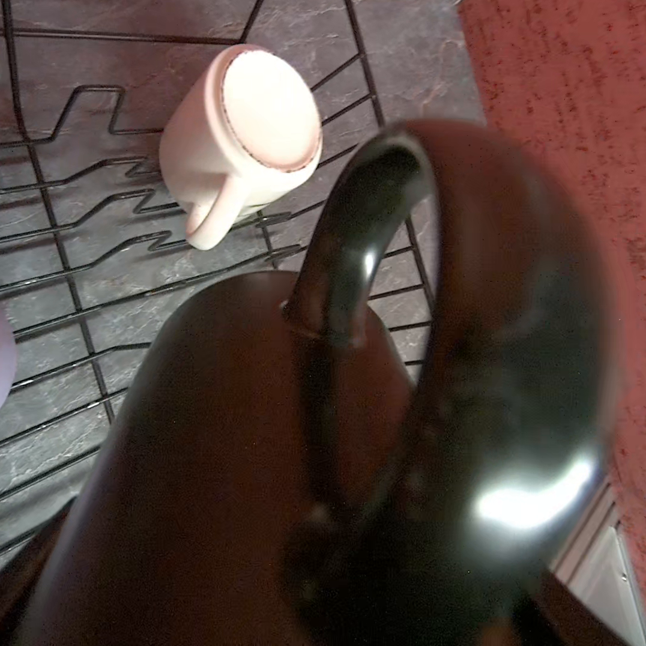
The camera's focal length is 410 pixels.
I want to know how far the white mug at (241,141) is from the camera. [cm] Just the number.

21.9

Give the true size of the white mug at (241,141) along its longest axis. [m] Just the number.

0.104

